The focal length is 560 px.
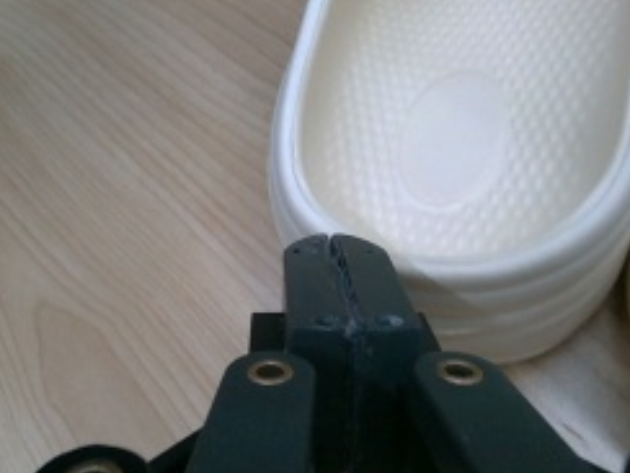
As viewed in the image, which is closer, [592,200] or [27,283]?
[592,200]

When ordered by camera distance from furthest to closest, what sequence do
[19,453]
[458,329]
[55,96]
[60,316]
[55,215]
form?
[55,96] > [55,215] > [60,316] > [19,453] > [458,329]

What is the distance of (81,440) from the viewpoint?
0.15 metres

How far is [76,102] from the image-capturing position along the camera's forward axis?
219 millimetres

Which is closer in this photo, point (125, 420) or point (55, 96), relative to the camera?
point (125, 420)

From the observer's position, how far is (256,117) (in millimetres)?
198

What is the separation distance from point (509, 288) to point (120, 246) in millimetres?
120

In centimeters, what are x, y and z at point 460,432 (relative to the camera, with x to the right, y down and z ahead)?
(1.6, 2.2, 6.2)

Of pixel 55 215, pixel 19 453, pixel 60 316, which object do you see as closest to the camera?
pixel 19 453

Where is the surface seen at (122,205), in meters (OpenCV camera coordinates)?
(-0.065, -0.010, 0.187)

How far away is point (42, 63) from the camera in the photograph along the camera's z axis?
0.24 metres

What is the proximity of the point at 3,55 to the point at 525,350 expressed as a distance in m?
0.24

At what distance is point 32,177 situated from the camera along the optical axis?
20.1 cm

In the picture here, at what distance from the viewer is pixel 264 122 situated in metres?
0.20

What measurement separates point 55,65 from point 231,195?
114 mm

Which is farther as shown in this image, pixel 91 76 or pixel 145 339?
pixel 91 76

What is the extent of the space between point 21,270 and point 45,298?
1.6 centimetres

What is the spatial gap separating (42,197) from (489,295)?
0.16 meters

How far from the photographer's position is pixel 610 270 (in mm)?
125

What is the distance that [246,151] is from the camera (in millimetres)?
190

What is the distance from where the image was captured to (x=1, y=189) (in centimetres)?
20.0

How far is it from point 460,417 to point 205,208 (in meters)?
0.13

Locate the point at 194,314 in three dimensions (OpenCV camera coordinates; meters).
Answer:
(-0.035, 0.022, 0.160)
